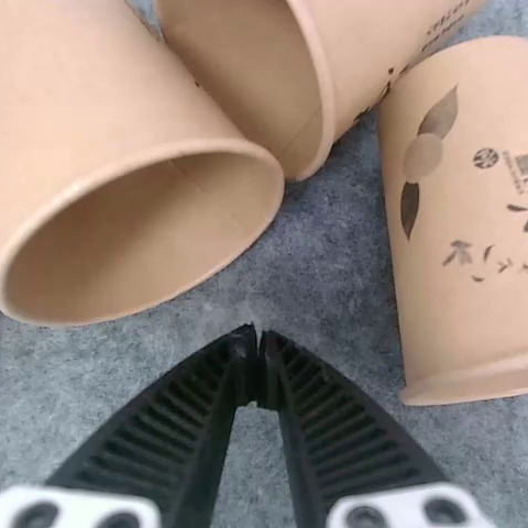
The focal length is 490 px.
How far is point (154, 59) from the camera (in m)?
0.12
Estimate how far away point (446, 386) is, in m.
0.11
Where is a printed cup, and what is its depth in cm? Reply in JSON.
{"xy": [492, 220], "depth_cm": 10.9}
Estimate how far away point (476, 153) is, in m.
0.12
